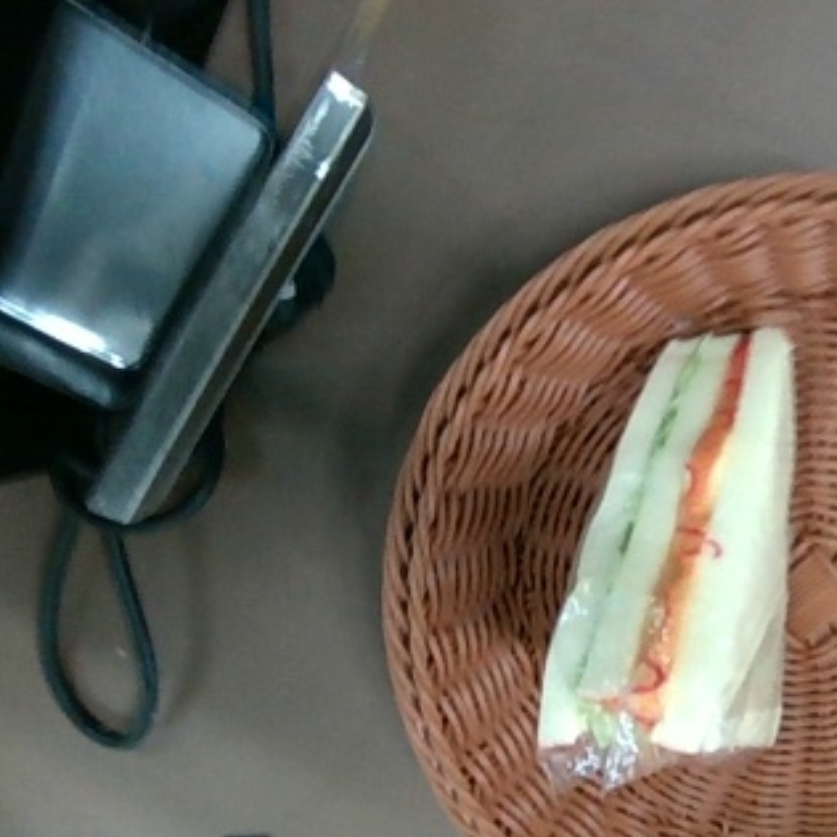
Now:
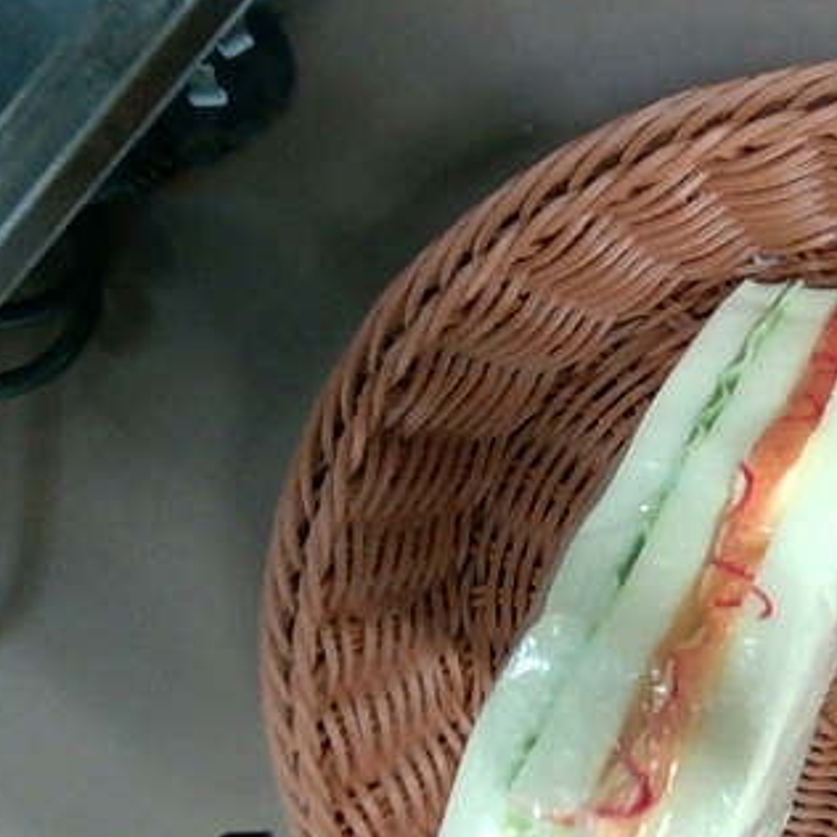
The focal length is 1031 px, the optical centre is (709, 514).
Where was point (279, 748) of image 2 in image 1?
[412, 728]
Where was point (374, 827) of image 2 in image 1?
[489, 775]
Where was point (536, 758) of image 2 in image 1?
[589, 669]
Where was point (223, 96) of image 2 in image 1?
[294, 290]
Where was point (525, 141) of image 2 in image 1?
[502, 273]
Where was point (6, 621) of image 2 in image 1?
[191, 692]
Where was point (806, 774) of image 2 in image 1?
[789, 681]
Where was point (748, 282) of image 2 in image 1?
[673, 340]
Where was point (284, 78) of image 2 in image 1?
[330, 269]
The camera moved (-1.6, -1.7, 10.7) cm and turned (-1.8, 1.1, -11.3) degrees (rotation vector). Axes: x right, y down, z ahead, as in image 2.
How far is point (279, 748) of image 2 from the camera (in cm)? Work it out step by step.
In image 1: (412, 728)
Lens distortion: small
With the camera's turn undone = (412, 728) rotated by (1.8, -1.1, 11.3) degrees = (359, 632)
Shift in y = 632 − 748 = -116 px
Pixels from centre = 632 − 514 = 118 px
Depth = (focal length × move down − pixels from centre × move ahead) / shift = (1031 × (-1.7) − 118 × 10.7) / (-116) = (-1752.7 − 1262.6) / (-116) = -3015.3 / (-116) = 26.0 cm
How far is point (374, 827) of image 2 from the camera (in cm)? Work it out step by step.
In image 1: (489, 775)
Lens distortion: small
With the camera's turn undone = (489, 775) rotated by (1.8, -1.1, 11.3) degrees = (426, 692)
Shift in y = 692 − 827 = -135 px
Pixels from centre = 692 − 514 = 178 px
Depth = (focal length × move down − pixels from centre × move ahead) / shift = (1031 × (-1.7) − 178 × 10.7) / (-135) = (-1752.7 − 1904.6) / (-135) = -3657.3 / (-135) = 27.1 cm
